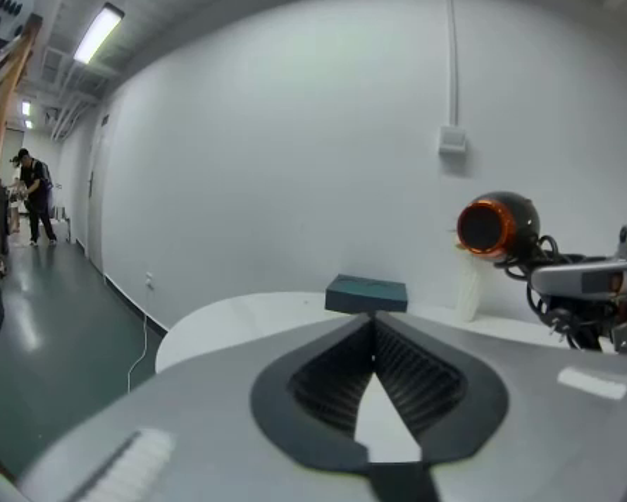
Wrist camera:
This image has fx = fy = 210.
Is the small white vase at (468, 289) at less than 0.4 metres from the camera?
no
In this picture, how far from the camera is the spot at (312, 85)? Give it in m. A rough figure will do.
0.74
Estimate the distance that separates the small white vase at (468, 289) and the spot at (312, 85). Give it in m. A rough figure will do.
0.97
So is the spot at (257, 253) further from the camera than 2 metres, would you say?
no
